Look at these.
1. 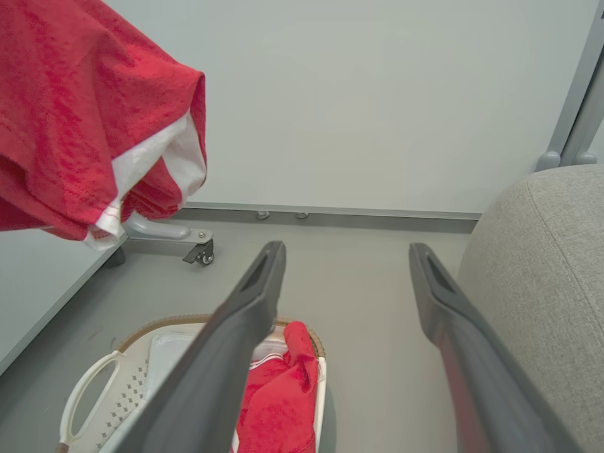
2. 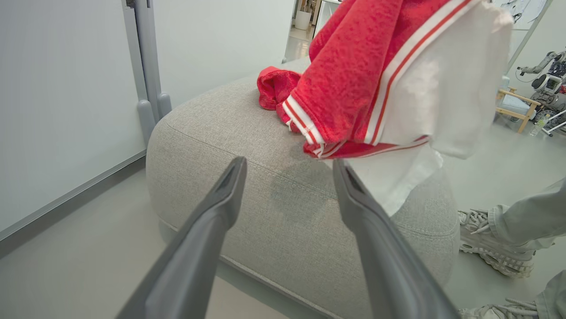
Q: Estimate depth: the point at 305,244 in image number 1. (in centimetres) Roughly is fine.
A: 78 cm
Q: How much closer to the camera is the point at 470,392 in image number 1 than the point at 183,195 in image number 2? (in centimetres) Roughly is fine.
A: 30 cm
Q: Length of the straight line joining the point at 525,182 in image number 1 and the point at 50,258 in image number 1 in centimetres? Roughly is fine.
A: 79 cm
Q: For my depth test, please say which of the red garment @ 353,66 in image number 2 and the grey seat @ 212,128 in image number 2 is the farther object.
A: the grey seat
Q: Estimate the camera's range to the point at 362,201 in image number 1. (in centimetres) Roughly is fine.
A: 72 cm
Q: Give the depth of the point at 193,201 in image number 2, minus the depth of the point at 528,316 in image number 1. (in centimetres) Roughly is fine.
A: 11 cm
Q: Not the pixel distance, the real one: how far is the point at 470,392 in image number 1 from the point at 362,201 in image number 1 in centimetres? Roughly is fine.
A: 68 cm
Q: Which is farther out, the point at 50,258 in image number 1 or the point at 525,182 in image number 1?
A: the point at 50,258 in image number 1
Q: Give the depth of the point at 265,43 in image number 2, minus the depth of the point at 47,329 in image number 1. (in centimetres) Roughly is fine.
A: 43 cm
